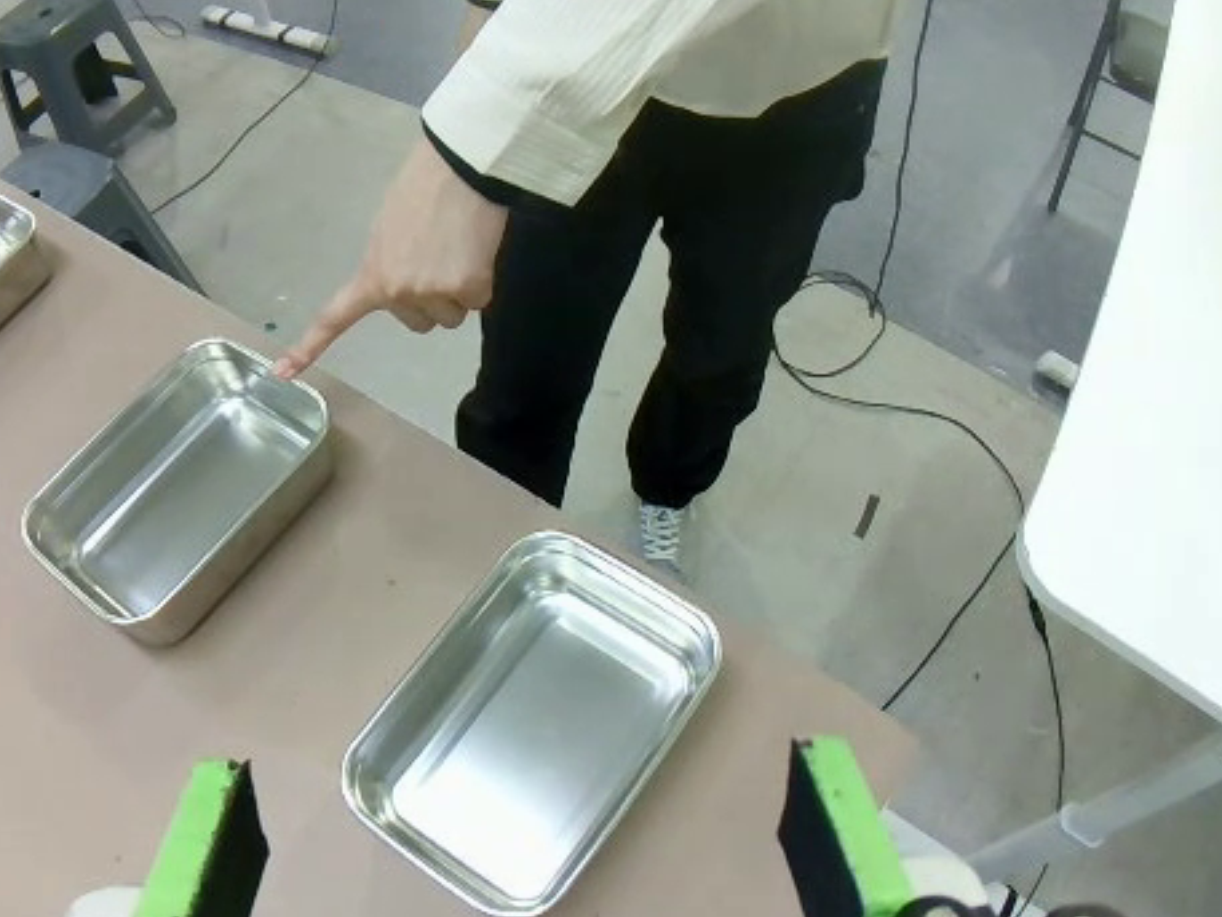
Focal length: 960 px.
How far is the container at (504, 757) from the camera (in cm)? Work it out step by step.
Real size ~ 13.4 cm
Edges: (434, 644), (635, 795)
Size in the image = sqrt((635 - 434)**2 + (795 - 644)**2) = 251 px
Depth = focal length * real size / size in the image = 960 * 13.4 / 251 = 51.3 cm
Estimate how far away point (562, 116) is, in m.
0.45
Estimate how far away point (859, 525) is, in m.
1.54
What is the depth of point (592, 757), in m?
0.51
